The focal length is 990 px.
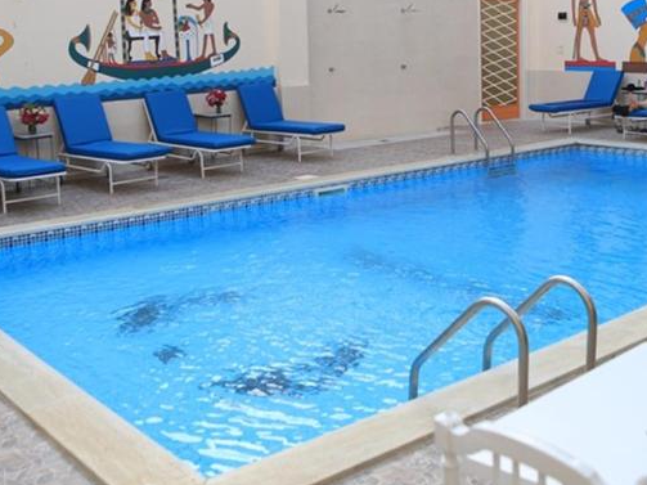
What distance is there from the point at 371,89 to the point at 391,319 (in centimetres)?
764

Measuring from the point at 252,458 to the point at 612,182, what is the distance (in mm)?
7223

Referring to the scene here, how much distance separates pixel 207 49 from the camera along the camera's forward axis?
11642mm

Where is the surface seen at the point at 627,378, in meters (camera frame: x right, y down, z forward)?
(0.77, 0.35, 2.50)

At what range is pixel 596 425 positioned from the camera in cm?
223

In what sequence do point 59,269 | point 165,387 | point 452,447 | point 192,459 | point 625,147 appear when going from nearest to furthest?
point 452,447 < point 192,459 < point 165,387 < point 59,269 < point 625,147

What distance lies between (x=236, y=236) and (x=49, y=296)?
203cm

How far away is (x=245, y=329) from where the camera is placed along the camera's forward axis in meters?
6.11

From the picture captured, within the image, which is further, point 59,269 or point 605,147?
point 605,147

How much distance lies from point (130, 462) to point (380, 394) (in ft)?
5.66

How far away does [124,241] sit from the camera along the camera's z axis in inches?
332

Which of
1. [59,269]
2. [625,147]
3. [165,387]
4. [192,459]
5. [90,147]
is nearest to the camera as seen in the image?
[192,459]

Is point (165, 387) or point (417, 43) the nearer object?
point (165, 387)

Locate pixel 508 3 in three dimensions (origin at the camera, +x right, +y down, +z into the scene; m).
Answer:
(2.81, -3.63, 14.84)

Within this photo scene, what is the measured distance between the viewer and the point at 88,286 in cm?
719

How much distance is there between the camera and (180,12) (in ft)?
37.2

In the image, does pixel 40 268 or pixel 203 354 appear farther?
pixel 40 268

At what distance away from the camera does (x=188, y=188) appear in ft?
32.5

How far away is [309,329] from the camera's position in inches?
240

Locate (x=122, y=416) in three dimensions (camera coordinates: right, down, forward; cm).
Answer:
(-98, 85, 494)

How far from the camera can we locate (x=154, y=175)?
1032 centimetres

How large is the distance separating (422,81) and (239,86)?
3.23 m

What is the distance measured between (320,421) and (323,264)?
2.90m
